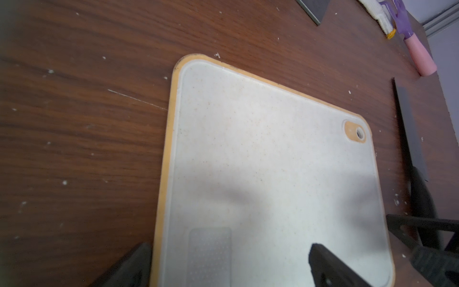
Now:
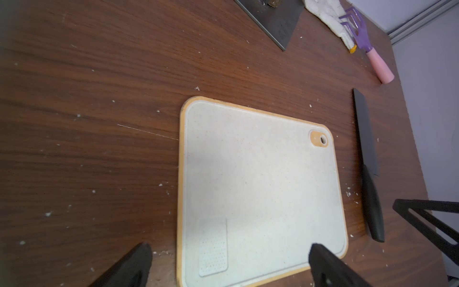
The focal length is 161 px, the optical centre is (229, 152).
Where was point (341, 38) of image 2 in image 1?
[377, 21]
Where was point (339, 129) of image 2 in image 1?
[382, 123]
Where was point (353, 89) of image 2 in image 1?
[393, 78]
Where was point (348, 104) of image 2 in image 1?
[389, 95]
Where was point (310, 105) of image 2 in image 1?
[350, 92]
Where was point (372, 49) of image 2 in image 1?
[413, 35]
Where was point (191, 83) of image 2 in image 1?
[210, 48]
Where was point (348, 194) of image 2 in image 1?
[396, 202]
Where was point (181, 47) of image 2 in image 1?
[198, 3]
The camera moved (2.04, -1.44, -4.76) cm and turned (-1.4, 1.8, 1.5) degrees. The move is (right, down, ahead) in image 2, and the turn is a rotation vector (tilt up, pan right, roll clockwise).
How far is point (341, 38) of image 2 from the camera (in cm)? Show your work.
Match in image 1: (377, 21)
Lens distortion: small, but non-square pixels can throw off triangulation
Depth by eye ≈ 37.4 cm
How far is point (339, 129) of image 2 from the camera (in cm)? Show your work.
Match in image 1: (382, 123)
Lens distortion: small
Without the rotation = (382, 123) rotated by (1.4, -1.8, -1.5) degrees = (373, 116)
Shift in x = 373 − 339 = 34 px
Pixels from centre = 373 − 229 = 144 px
Depth = (focal length × move right − pixels from centre × move ahead) / shift = (161 × 2.04 − 144 × (-4.76)) / 34 = (328.44 − (-685.44)) / 34 = 1013.88 / 34 = 29.8 cm
